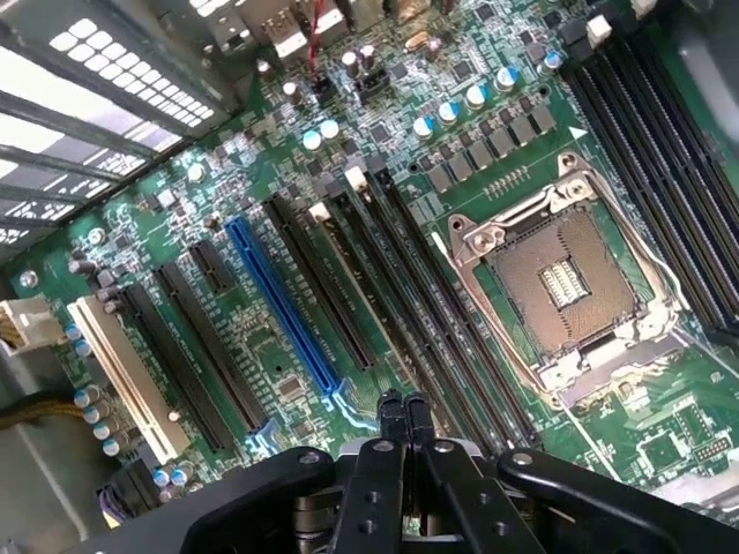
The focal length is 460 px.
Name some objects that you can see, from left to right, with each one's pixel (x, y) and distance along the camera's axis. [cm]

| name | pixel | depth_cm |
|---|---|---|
| white cable connector | [25, 324] | 20.1 |
| green computer motherboard | [318, 244] | 21.2 |

